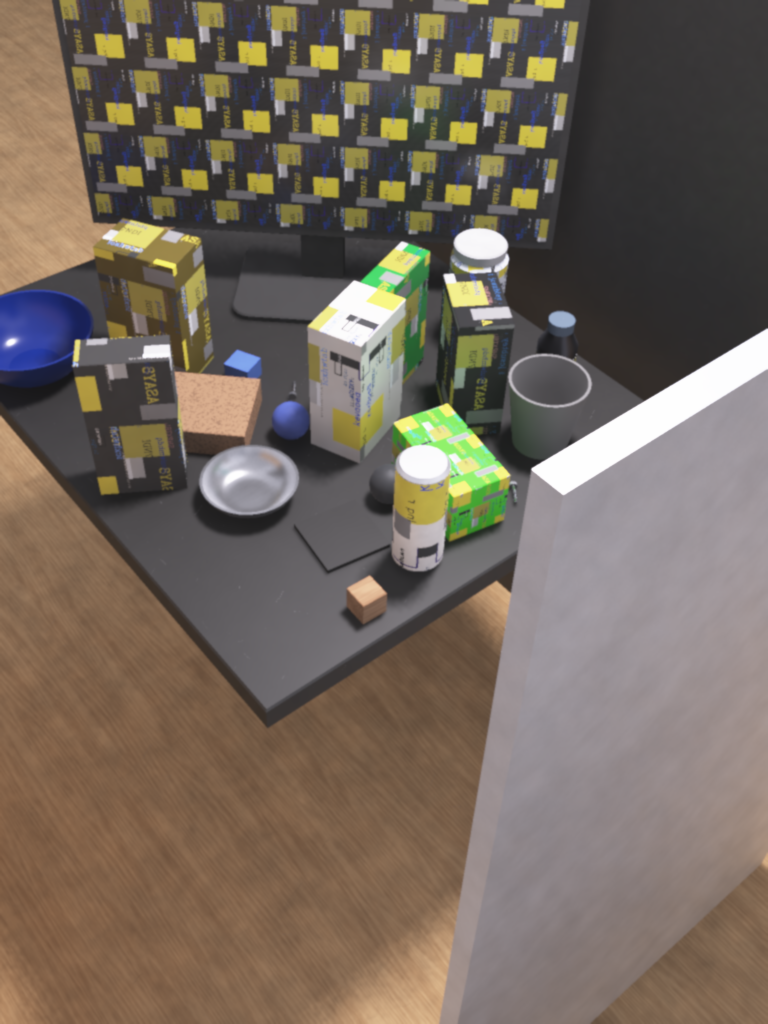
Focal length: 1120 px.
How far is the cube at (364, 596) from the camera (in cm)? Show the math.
Real size ≈ 3.7 cm
Opposite edges: (357, 583), (376, 616)
Apparent size = √((376 - 357)² + (616 - 583)²) = 38 px
Depth = focal length × real size / apparent size = 1120 × 3.7 / 38 = 109.1 cm
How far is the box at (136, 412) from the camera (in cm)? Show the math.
Real size ≈ 9.6 cm
Opposite edges: (85, 420), (179, 407)
Apparent size = √((179 - 85)² + (420 - 407)²) = 95 px
Depth = focal length × real size / apparent size = 1120 × 9.6 / 95 = 113.2 cm
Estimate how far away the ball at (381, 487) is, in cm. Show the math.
Real size ≈ 3.8 cm
Opposite edges: (381, 501), (382, 465)
Apparent size = √((382 - 381)² + (501 - 465)²) = 36 px
Depth = focal length × real size / apparent size = 1120 × 3.8 / 36 = 118.2 cm
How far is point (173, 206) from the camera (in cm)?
141.2
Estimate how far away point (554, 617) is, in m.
0.57
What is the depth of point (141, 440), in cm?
116.6
